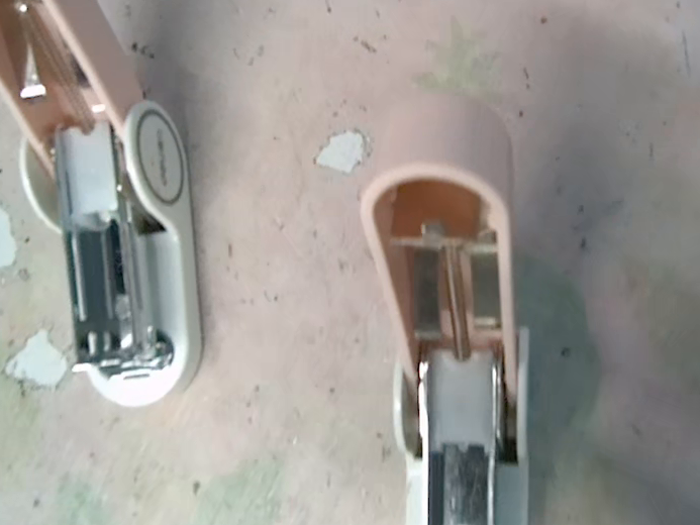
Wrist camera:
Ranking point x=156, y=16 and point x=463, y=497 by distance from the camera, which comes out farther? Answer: point x=156, y=16
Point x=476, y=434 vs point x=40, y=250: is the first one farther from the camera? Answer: no
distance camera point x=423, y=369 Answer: approximately 0.141 m
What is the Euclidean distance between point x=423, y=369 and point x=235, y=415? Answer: approximately 0.056 m
